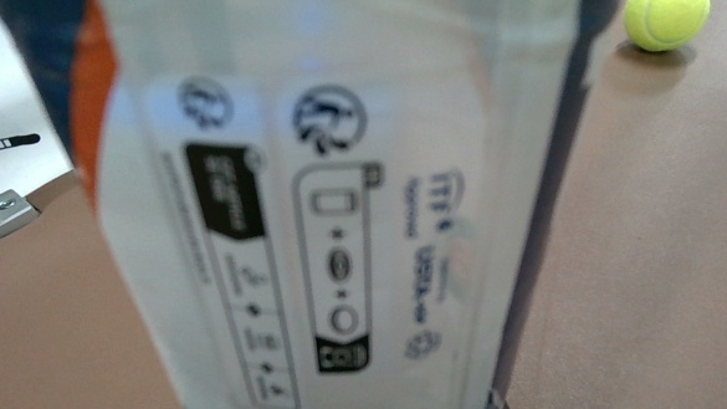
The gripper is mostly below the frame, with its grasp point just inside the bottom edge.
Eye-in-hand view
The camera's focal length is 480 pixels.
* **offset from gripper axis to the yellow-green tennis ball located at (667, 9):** 24.0 cm right; 21.9 cm up.
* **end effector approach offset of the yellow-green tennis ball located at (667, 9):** 25.4 cm.
